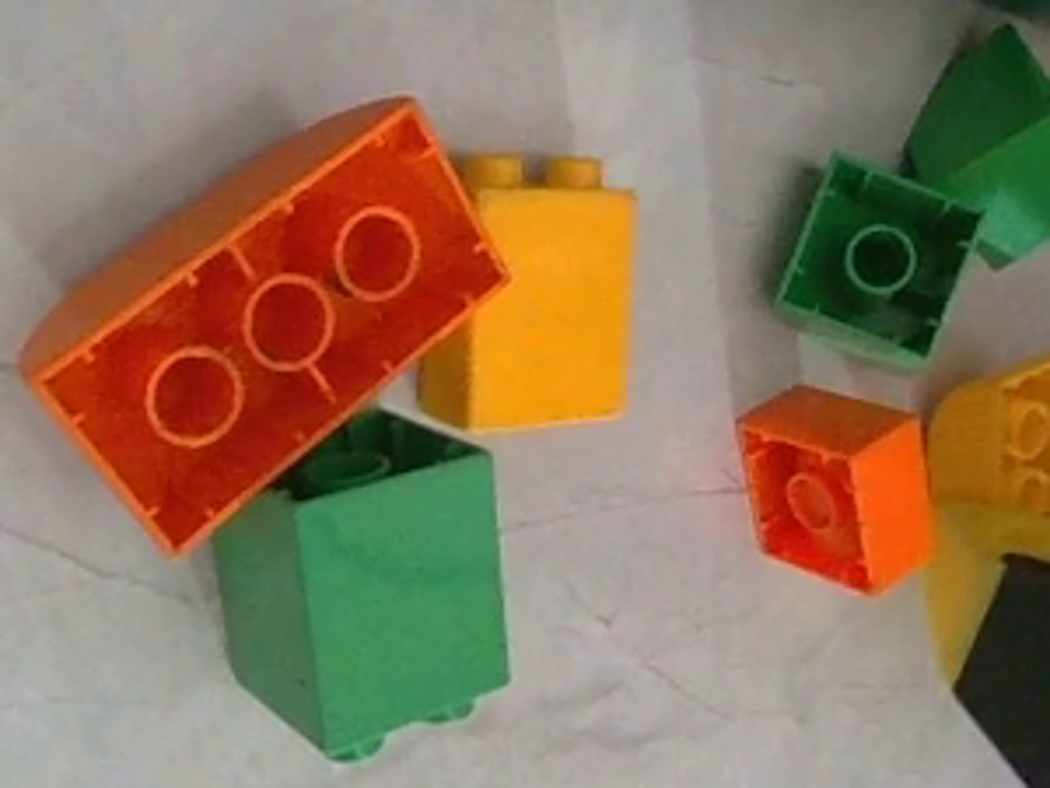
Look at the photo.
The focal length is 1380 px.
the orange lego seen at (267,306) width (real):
35 millimeters
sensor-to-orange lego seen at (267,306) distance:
189 millimeters
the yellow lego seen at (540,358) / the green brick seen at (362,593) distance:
51 millimeters
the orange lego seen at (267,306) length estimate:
63 millimeters
